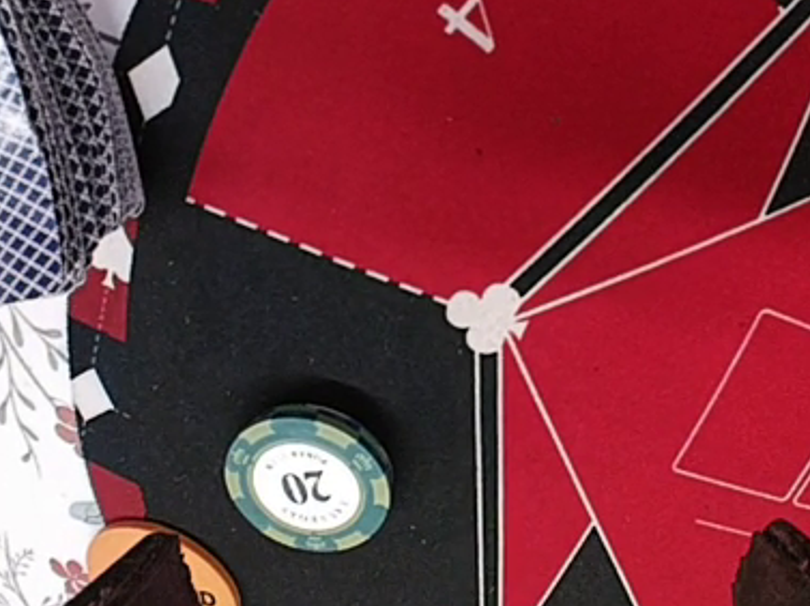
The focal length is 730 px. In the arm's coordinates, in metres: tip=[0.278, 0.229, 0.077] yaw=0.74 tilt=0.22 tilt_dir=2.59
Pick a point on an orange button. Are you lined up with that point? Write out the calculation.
Orange button: pixel (222, 602)
Spot straight below the gripper: (482, 367)
Gap right in the picture ≈ -0.074 m
Gap up in the picture ≈ -0.078 m
Picture right, in the arm's axes = (cos(yaw), sin(yaw)) = (cos(0.74), sin(0.74)) = (0.738, 0.674)
Picture up, in the arm's axes = (-sin(yaw), cos(yaw)) = (-0.674, 0.738)
Move = gap right × picture right + gap up × picture up = -0.074 × (0.738, 0.674) + (-0.078) × (-0.674, 0.738) = (-0.002, -0.107) m
New position = tip + move = (0.278, 0.229) + (-0.002, -0.107) = (0.276, 0.122) m
Distance to move = √((-0.002)² + (-0.107)²) = 0.107 m
Lined up (within 0.02 m)? 0.107 ≥ 0.02, so no
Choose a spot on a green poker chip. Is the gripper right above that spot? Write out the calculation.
Green poker chip: pixel (308, 473)
Spot straight below the gripper: (482, 367)
Gap right in the picture ≈ -0.039 m
Gap up in the picture ≈ -0.024 m
Picture right, in the arm's axes = (cos(yaw), sin(yaw)) = (cos(0.74), sin(0.74)) = (0.738, 0.674)
Picture up, in the arm's axes = (-sin(yaw), cos(yaw)) = (-0.674, 0.738)
Move = gap right × picture right + gap up × picture up = -0.039 × (0.738, 0.674) + (-0.024) × (-0.674, 0.738) = (-0.013, -0.044) m
New position = tip + move = (0.278, 0.229) + (-0.013, -0.044) = (0.265, 0.185) m
Distance to move = √((-0.013)² + (-0.044)²) = 0.046 m
Lined up (within 0.02 m)? 0.046 ≥ 0.02, so no
